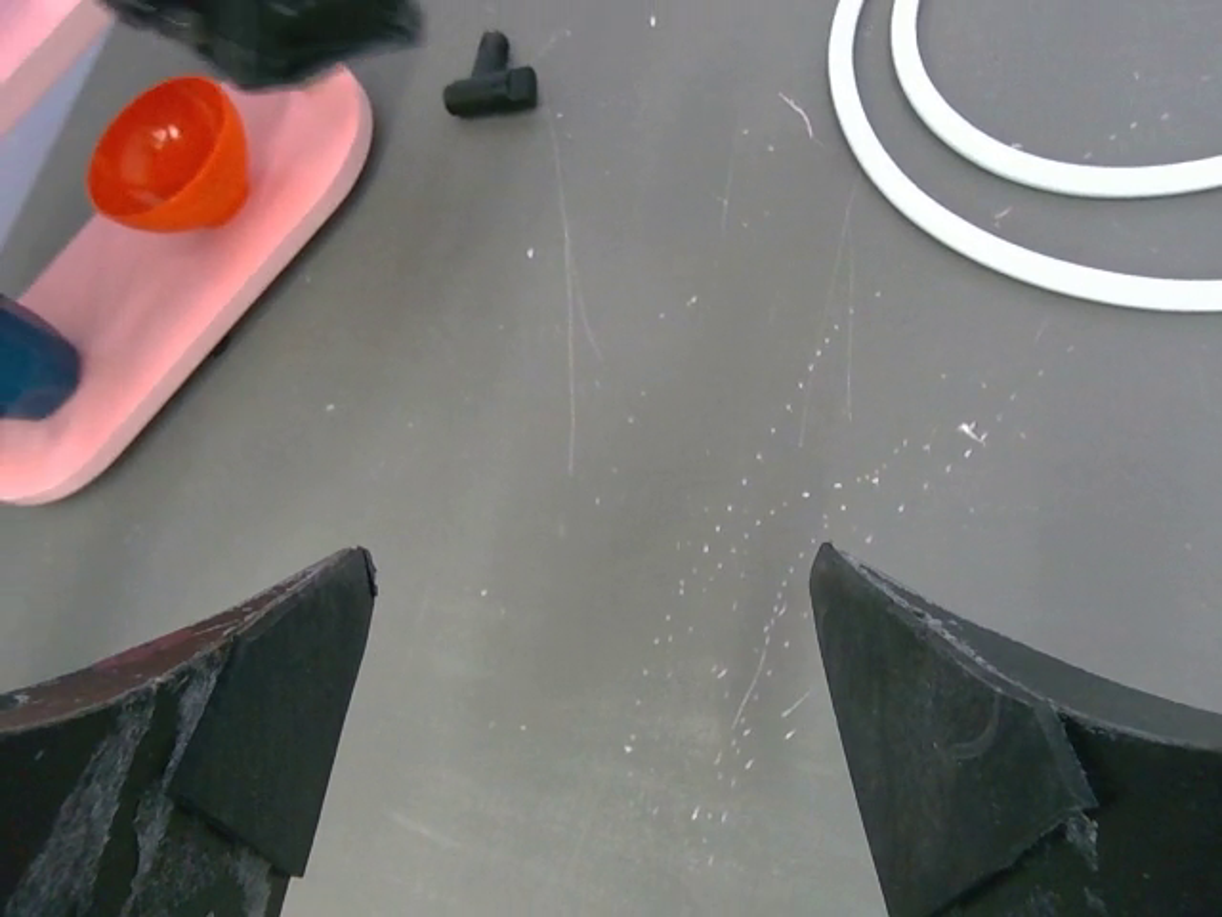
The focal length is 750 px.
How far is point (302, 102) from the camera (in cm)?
53.4
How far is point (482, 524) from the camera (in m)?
0.416
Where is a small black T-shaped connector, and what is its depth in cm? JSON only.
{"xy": [499, 86], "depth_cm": 49.1}
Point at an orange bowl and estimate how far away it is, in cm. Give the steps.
Position in the image: (167, 167)
Edges: (94, 154), (247, 154)
Apparent size = 247 - 94 = 153 px
Real size ~ 10.5 cm
Distance from the camera = focal length * real size / apparent size = 750 * 10.5 / 153 = 51.5 cm
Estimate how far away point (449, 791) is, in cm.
37.3
